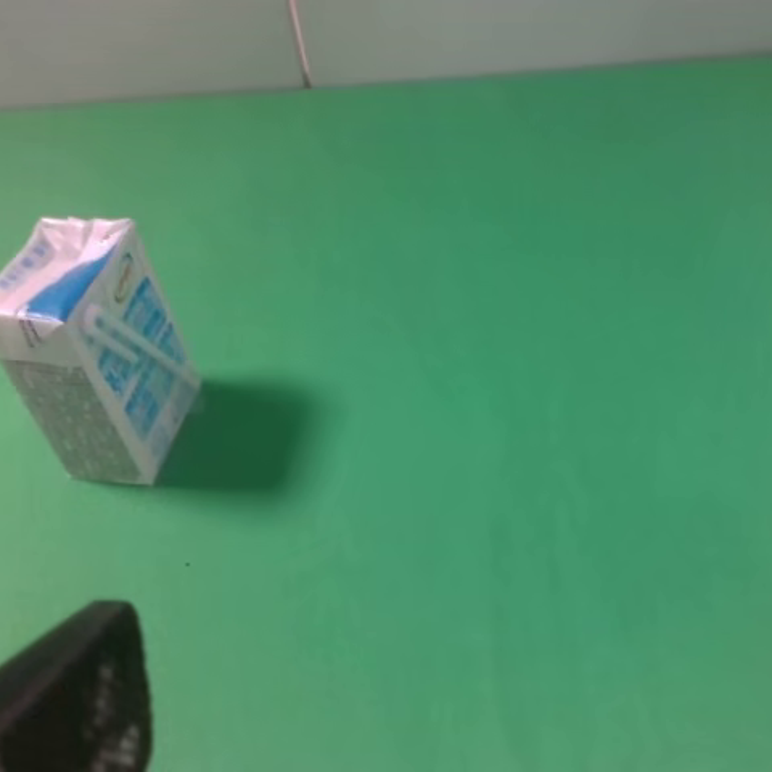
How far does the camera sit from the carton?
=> 0.391 m from the camera.
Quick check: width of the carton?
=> It's about 0.070 m across.
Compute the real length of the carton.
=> 0.113 m.
